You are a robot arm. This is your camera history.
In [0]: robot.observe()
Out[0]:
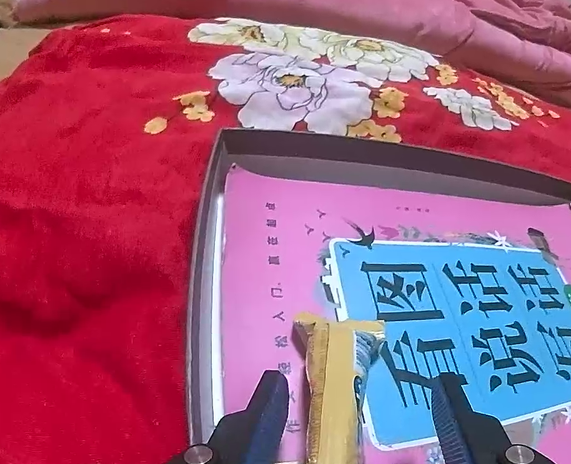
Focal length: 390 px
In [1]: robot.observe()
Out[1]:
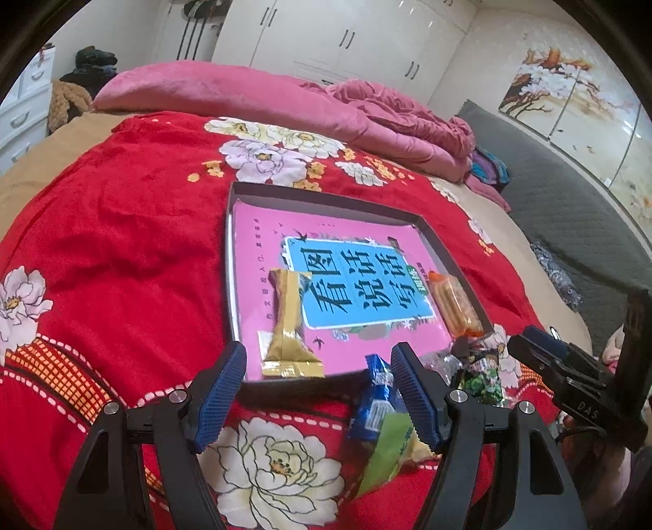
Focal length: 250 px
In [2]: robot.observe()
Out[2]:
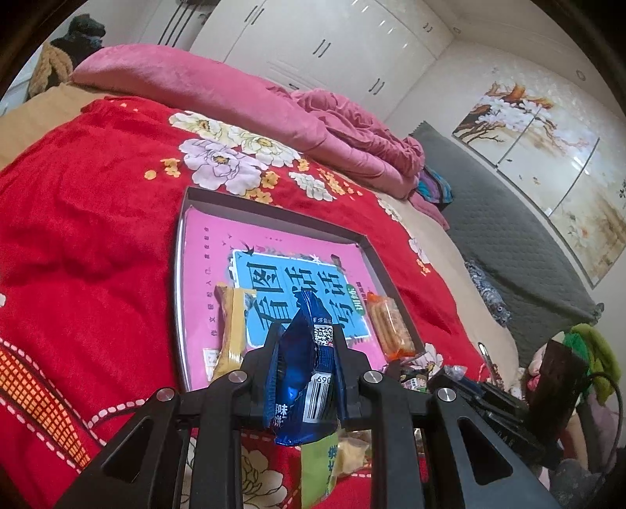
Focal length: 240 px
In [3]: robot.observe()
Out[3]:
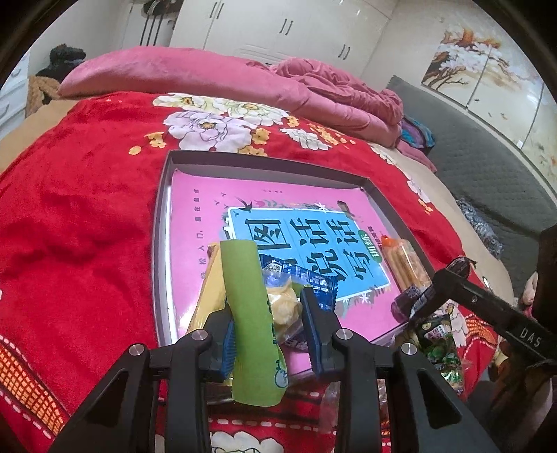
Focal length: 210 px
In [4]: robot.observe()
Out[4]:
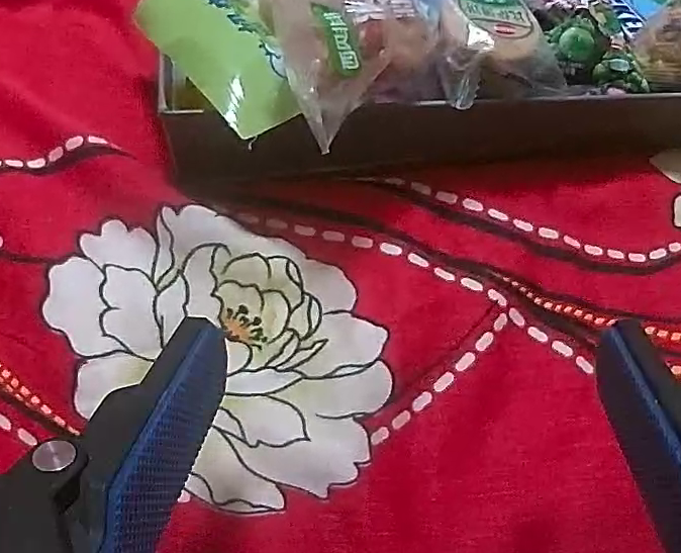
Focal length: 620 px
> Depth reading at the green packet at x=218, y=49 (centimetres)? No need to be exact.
About 18 centimeters
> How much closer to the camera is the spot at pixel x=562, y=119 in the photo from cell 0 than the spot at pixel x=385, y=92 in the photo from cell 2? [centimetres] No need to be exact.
180 centimeters
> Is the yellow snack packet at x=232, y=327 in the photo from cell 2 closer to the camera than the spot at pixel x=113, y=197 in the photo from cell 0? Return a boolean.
True
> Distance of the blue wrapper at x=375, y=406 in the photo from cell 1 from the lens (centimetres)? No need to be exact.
About 15 centimeters
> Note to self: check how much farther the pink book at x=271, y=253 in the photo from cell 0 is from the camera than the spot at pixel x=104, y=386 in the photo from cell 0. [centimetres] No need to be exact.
About 6 centimeters
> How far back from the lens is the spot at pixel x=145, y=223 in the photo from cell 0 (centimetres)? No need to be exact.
About 19 centimeters
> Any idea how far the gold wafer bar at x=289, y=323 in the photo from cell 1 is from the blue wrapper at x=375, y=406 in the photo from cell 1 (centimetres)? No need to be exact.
About 8 centimeters
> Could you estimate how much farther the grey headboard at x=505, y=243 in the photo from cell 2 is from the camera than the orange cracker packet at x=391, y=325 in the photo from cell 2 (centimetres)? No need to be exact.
About 85 centimeters
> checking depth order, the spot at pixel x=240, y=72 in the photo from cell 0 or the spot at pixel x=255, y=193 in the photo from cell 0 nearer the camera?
The spot at pixel x=255, y=193 in the photo from cell 0
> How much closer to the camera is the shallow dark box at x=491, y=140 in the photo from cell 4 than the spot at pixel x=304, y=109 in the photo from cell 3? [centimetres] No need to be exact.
37 centimeters
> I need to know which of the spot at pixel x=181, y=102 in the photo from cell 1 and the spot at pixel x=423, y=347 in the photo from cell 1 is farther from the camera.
The spot at pixel x=181, y=102 in the photo from cell 1
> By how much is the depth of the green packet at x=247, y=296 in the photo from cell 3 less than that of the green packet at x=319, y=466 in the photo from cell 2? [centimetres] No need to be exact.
4 centimeters
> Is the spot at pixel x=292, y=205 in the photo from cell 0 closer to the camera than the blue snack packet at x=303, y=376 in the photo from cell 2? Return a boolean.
False
